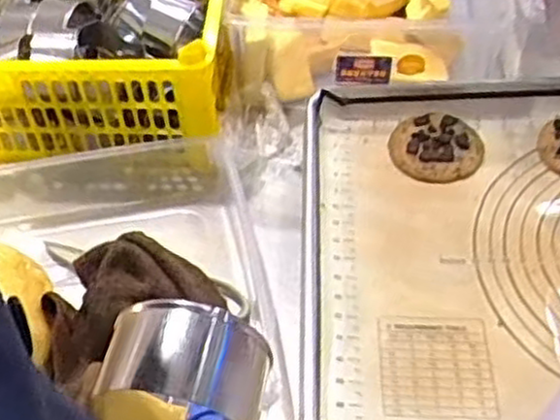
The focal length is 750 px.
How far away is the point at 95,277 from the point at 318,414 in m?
0.213

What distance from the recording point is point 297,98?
836 mm

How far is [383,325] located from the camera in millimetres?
630

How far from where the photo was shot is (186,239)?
73.4 centimetres

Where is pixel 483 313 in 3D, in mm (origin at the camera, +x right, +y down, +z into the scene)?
(167, 85, 635)

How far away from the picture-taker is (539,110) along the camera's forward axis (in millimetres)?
784

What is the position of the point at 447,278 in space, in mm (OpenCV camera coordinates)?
(144, 60, 664)

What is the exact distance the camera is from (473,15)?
987 millimetres

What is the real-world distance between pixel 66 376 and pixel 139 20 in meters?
0.356

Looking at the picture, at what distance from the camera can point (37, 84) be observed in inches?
27.60

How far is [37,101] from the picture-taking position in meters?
0.719

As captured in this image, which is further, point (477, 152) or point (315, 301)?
point (477, 152)

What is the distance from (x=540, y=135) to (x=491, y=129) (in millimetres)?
46

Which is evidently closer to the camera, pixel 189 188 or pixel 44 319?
pixel 44 319

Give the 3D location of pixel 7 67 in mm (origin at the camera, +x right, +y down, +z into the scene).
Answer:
(-250, -131, 674)

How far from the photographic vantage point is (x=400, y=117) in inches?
31.29

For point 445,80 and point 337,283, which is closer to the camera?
point 337,283

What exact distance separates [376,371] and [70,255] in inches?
11.86

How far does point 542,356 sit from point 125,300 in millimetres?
330

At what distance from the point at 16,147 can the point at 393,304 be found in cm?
41.8

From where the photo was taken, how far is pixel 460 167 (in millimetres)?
735
